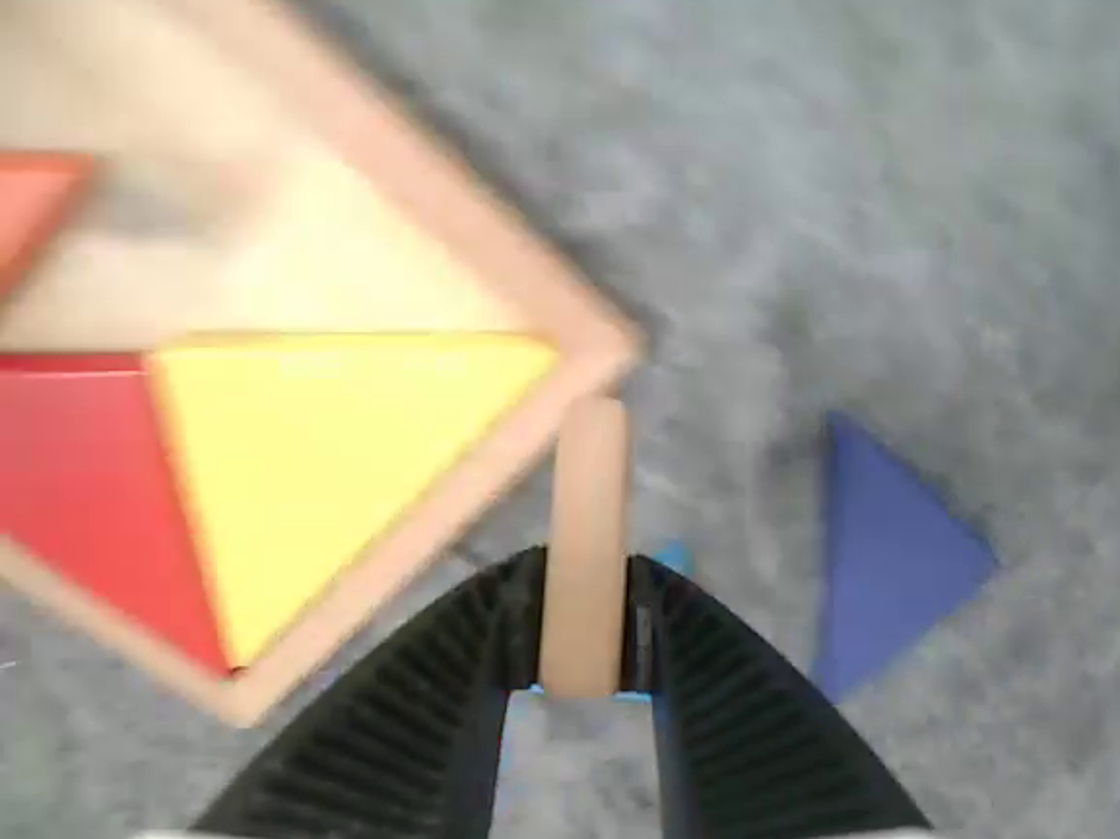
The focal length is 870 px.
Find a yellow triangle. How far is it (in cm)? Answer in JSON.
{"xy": [307, 439], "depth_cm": 15.7}
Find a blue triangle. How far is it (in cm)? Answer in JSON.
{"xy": [903, 562], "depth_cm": 17.1}
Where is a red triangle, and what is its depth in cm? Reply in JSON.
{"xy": [88, 494], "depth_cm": 15.9}
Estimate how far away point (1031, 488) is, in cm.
17.3
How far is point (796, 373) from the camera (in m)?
0.16
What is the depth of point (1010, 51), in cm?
13.9
